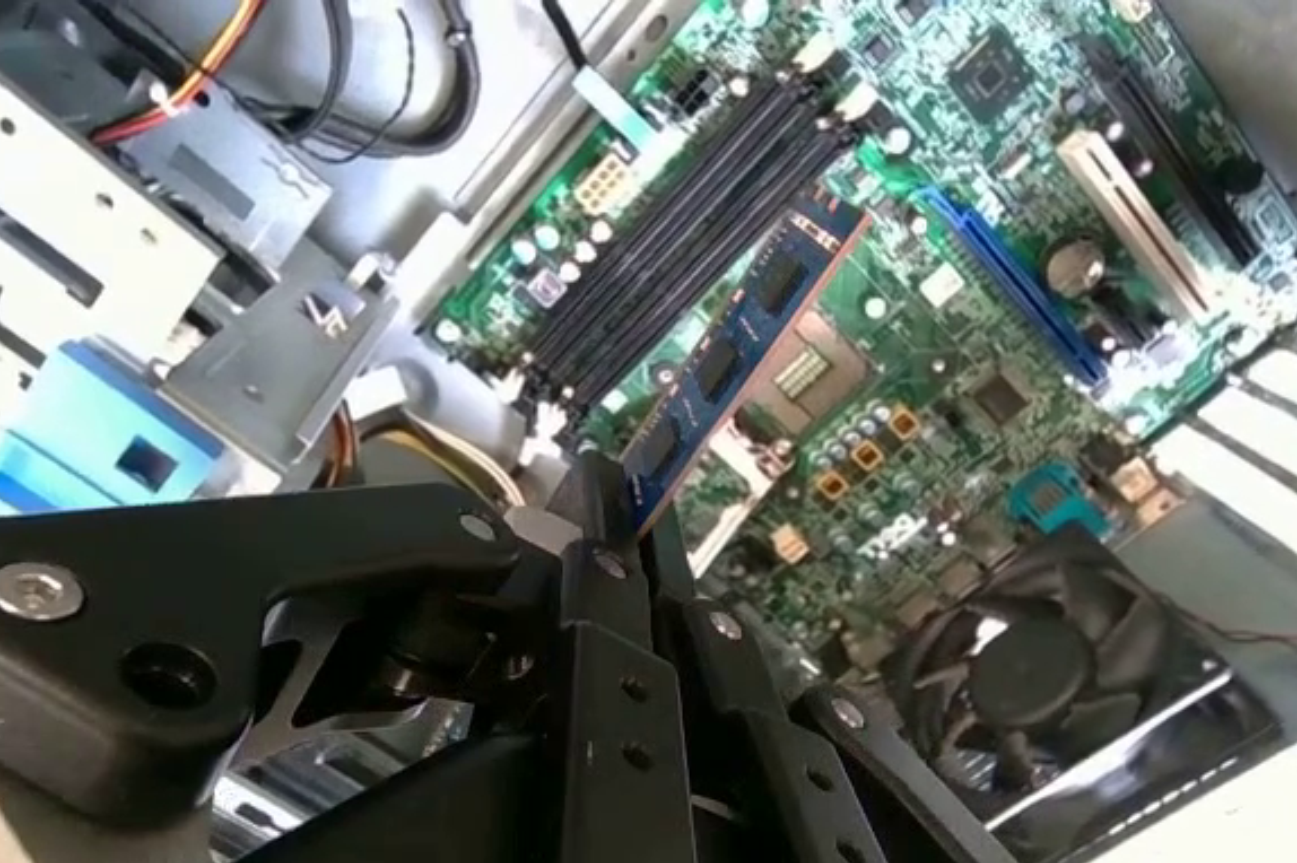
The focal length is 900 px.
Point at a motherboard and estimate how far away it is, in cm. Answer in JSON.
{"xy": [1076, 249], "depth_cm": 31.9}
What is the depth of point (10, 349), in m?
0.19
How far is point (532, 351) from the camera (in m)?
0.34
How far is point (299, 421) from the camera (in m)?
0.23
